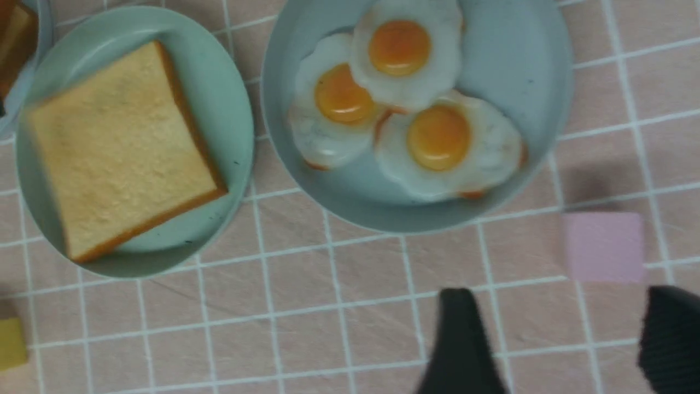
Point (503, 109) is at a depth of 30.1cm.
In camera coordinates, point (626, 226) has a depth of 25.3cm.
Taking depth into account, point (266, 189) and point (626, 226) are 21.8cm apart.
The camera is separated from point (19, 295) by 38.2cm.
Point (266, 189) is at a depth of 33.8cm.
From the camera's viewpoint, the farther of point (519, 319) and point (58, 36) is point (58, 36).
